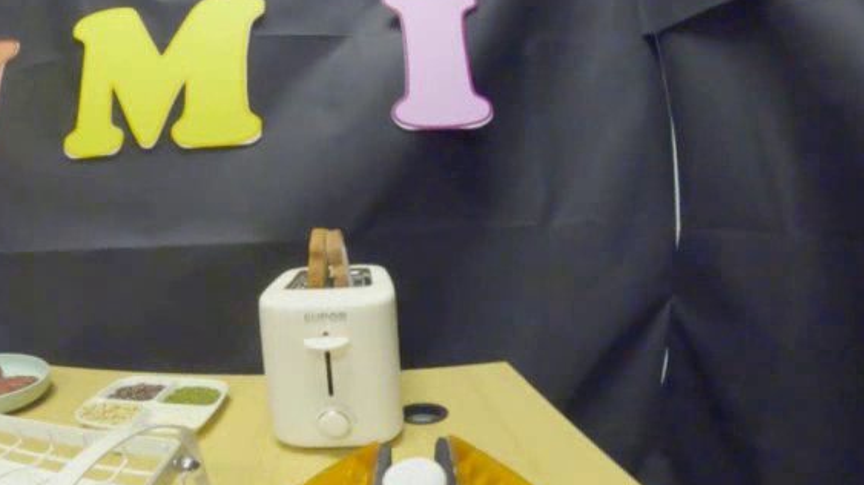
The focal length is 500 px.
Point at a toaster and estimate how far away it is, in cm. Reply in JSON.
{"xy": [330, 349], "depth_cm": 37.9}
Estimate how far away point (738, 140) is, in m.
0.624
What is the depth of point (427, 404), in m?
0.510
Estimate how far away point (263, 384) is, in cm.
60.5
